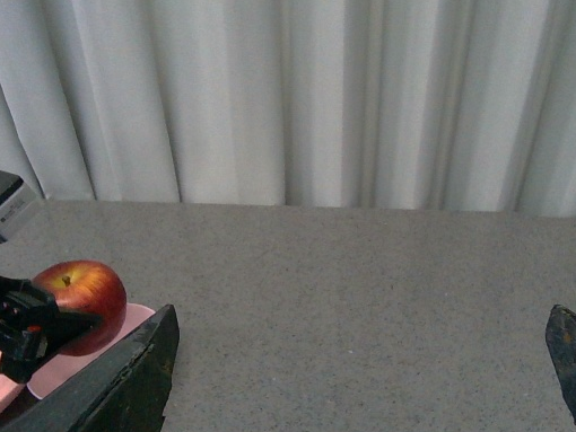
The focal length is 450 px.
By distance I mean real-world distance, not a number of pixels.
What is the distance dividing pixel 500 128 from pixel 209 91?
43.3cm

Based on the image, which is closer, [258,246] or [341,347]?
[341,347]

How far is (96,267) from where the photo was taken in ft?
1.281

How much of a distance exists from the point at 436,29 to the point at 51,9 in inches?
20.62

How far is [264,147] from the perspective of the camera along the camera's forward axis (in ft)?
2.268

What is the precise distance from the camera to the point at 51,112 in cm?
68.4

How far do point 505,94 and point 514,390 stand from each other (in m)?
0.415

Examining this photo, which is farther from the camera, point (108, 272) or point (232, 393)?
point (232, 393)

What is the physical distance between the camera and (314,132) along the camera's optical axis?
27.02 inches

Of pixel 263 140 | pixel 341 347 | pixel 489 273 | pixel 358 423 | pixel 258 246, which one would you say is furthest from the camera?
pixel 263 140

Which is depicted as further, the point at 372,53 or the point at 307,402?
the point at 372,53

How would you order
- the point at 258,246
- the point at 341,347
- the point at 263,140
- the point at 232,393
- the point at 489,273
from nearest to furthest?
1. the point at 232,393
2. the point at 341,347
3. the point at 489,273
4. the point at 258,246
5. the point at 263,140

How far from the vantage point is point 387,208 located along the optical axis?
29.75 inches

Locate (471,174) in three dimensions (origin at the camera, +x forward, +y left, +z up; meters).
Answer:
(0.709, -0.297, 0.068)

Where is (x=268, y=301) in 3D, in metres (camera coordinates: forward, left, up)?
(0.534, 0.023, -0.101)

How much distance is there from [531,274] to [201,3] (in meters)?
0.554

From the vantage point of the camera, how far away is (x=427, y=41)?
597 millimetres

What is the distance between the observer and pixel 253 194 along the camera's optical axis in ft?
2.413

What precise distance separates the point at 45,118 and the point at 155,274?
0.305 meters

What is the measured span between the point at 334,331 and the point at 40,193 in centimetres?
56.7

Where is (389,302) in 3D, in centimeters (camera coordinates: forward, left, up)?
(52.3, -11.9, -10.2)

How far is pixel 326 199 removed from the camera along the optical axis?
2.425 ft

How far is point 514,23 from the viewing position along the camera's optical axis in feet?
1.901
